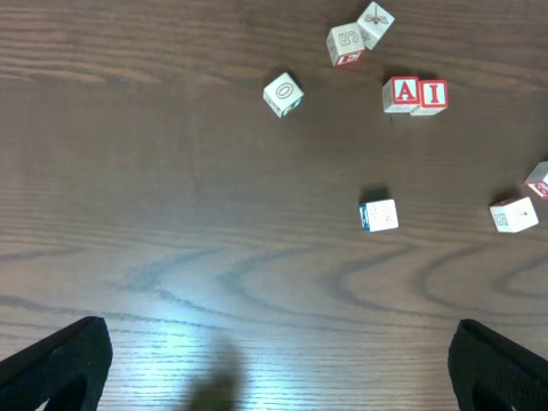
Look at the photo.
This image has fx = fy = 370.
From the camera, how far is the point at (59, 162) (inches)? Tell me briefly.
The point at (59, 162) is at a depth of 15.6 inches.
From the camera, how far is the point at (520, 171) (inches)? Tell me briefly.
The point at (520, 171) is at a depth of 16.7 inches.
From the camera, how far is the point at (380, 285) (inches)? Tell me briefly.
The point at (380, 285) is at a depth of 16.2 inches.
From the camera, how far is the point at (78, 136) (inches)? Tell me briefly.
The point at (78, 136) is at a depth of 15.7 inches.
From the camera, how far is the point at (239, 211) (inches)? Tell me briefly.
The point at (239, 211) is at a depth of 16.0 inches.
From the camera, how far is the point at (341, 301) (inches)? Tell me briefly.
The point at (341, 301) is at a depth of 16.1 inches.
